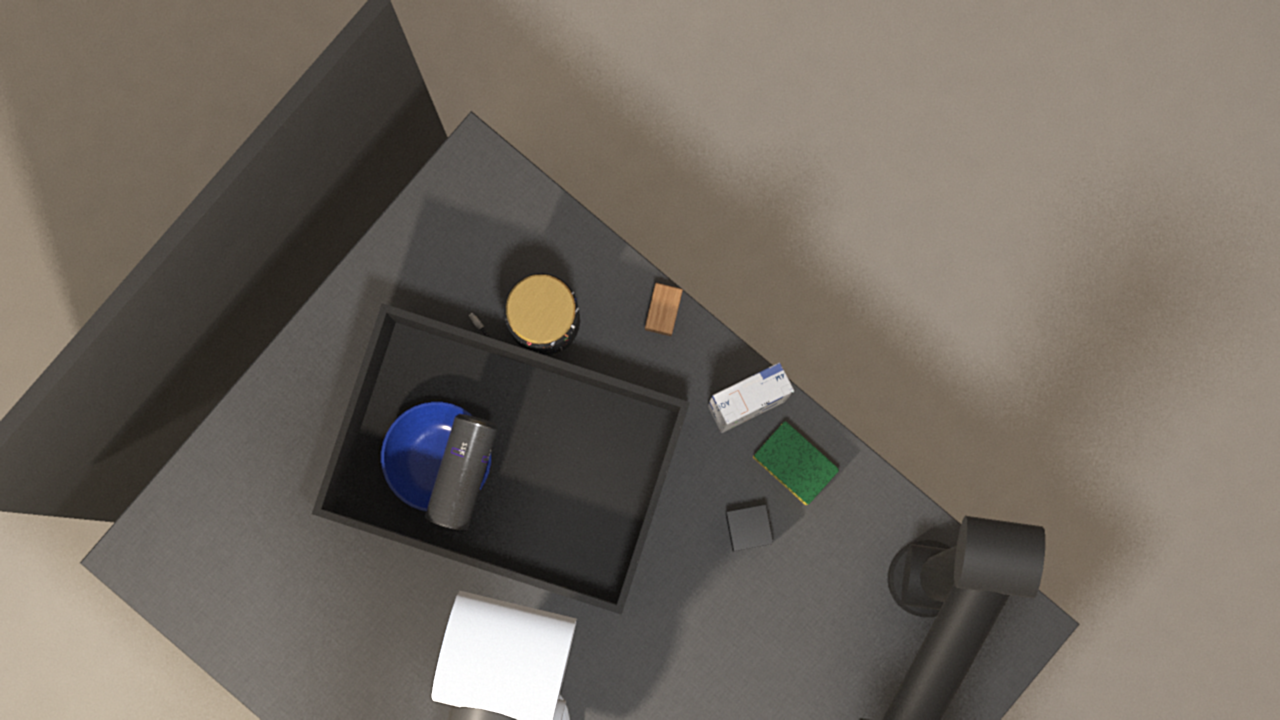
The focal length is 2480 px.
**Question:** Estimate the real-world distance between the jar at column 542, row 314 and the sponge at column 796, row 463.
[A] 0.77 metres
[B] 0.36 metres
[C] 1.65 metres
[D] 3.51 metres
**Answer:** [B]

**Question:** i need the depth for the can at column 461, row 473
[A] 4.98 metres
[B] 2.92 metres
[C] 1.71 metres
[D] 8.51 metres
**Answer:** [B]

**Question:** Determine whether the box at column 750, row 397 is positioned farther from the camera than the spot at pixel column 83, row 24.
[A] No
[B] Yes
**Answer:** [A]

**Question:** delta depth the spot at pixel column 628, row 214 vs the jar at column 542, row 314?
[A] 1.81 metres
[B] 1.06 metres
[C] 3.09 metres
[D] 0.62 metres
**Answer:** [B]

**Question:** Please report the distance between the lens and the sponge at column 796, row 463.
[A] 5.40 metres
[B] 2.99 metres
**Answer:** [B]

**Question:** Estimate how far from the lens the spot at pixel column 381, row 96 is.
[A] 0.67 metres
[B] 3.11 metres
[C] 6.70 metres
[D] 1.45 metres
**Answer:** [B]

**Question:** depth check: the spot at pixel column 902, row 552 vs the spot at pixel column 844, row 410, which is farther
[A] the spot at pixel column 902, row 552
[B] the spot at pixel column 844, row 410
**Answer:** [B]

